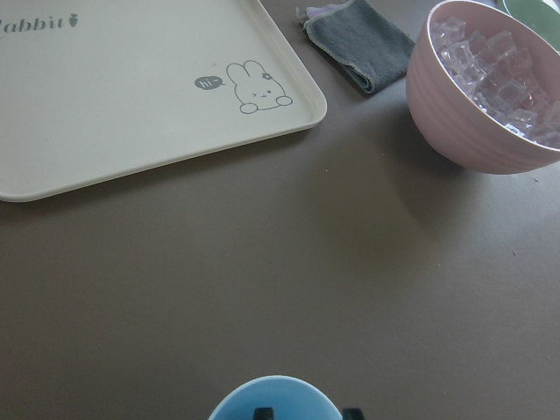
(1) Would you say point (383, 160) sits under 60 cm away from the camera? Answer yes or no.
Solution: yes
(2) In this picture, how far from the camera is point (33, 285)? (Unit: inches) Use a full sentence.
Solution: From the lens, point (33, 285) is about 10.2 in away.
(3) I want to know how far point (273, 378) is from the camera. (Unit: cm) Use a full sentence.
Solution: From the lens, point (273, 378) is about 19.9 cm away.
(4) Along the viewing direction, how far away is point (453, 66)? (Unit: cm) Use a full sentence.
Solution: Measured from the camera, point (453, 66) is 41.9 cm away.
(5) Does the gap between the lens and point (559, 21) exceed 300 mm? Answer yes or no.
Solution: yes
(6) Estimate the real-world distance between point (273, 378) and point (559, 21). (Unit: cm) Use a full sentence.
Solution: A string stretched from point (273, 378) to point (559, 21) would measure 69.5 cm.
